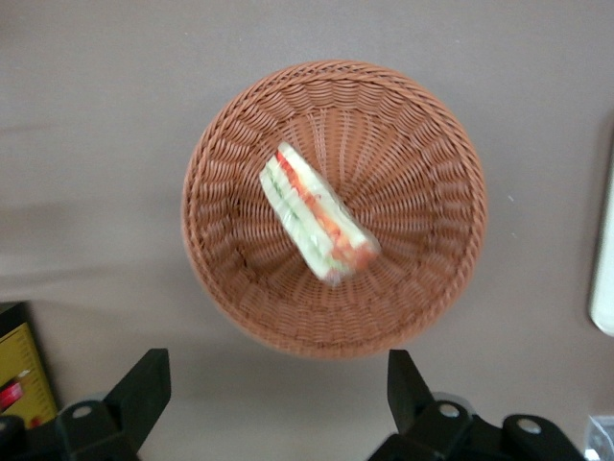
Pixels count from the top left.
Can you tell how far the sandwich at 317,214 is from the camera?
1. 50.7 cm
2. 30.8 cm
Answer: 2
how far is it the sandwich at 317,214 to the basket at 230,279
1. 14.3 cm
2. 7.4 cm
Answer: 1
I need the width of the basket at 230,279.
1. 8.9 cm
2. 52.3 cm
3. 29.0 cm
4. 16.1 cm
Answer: 3
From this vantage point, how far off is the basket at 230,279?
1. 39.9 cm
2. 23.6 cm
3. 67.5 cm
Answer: 1
